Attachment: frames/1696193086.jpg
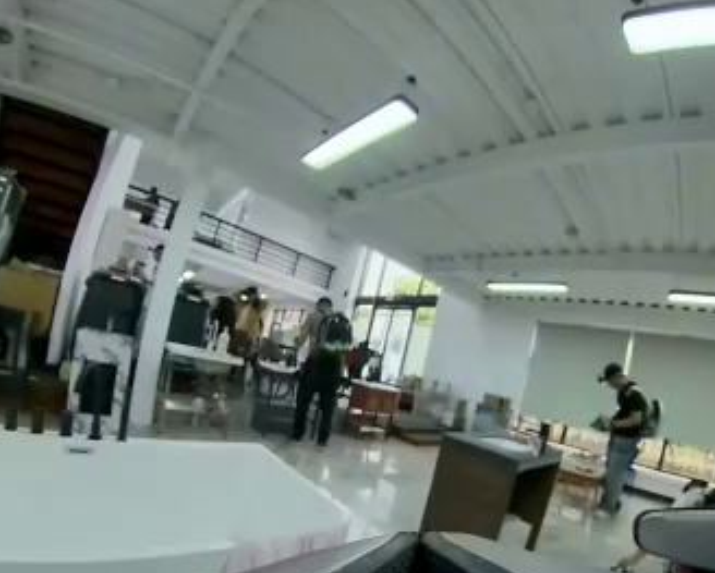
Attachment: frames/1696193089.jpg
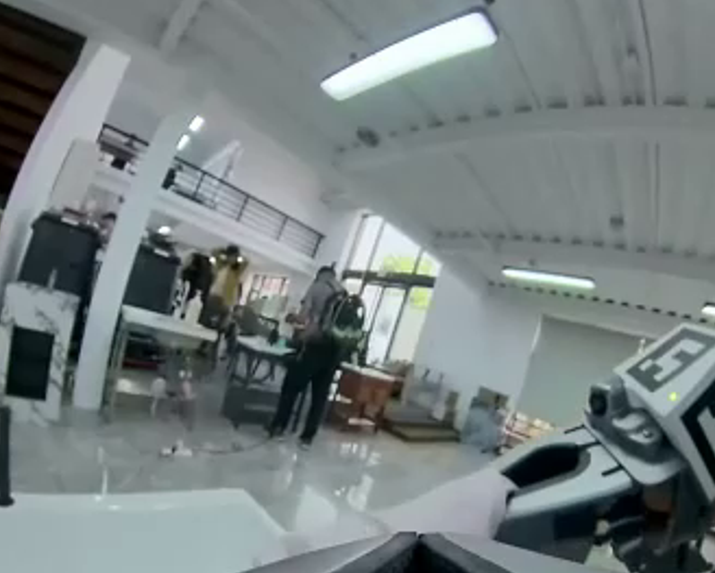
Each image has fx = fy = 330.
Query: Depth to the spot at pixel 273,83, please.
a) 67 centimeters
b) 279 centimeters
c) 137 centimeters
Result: b
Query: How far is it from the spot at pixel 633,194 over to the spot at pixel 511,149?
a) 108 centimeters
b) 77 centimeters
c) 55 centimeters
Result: a
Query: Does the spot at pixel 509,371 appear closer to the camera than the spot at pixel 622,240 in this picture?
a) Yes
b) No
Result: b
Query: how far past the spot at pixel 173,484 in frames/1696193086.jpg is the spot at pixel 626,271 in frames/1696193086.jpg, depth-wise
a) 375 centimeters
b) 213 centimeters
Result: b
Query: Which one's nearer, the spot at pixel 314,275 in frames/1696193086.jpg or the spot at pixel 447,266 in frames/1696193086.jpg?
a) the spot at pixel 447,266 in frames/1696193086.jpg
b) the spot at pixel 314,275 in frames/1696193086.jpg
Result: a
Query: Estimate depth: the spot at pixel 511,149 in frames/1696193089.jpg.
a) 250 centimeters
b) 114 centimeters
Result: a
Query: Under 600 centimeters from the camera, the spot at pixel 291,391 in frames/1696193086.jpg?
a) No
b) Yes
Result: b
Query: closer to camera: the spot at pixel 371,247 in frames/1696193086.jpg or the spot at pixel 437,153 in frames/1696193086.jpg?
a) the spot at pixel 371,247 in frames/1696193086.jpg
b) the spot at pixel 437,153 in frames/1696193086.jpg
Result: b
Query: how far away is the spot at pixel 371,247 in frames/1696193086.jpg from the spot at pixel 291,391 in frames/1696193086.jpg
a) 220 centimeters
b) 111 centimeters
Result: a
